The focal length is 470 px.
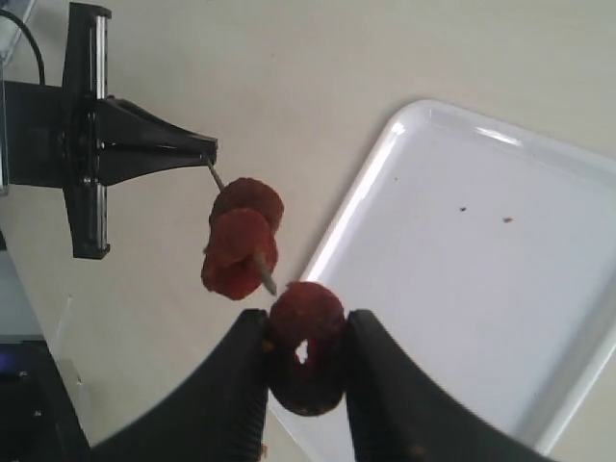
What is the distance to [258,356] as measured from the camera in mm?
97

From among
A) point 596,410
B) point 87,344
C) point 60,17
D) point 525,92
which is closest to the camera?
point 596,410

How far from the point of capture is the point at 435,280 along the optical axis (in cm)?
32.1

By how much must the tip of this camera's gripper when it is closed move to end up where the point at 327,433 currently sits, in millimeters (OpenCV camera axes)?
(16, 130, 227)

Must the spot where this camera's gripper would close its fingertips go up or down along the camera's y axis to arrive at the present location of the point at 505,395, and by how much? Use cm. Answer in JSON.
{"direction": "down", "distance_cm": 7.5}

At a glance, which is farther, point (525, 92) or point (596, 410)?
point (525, 92)

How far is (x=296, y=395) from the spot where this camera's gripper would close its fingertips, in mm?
16

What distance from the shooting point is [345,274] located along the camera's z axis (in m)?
0.368

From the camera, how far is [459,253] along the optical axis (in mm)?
316

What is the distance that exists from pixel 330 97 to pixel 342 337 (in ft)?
1.123

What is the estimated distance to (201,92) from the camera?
56.4cm

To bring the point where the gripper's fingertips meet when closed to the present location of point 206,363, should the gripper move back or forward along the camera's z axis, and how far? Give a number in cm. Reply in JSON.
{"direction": "back", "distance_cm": 3.1}

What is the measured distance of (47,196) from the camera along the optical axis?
77.7cm

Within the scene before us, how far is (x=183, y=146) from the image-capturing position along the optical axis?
274mm

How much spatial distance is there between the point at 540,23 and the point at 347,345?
0.304 m

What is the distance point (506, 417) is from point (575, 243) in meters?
0.107

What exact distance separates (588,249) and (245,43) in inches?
15.89

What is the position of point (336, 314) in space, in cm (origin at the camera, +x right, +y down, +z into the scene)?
(0.7, 2.5, 11.5)

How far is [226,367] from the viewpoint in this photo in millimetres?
87

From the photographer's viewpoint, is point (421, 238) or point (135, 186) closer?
point (421, 238)

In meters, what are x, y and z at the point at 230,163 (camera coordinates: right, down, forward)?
(-0.079, -0.050, 0.497)

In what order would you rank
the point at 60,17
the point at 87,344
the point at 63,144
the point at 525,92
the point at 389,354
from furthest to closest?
the point at 60,17 → the point at 87,344 → the point at 525,92 → the point at 63,144 → the point at 389,354

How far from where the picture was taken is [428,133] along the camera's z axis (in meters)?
0.353

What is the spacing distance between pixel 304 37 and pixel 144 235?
0.960 ft

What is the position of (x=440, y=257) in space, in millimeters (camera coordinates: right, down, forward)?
(91, 31, 323)

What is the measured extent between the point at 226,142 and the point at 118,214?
0.206m
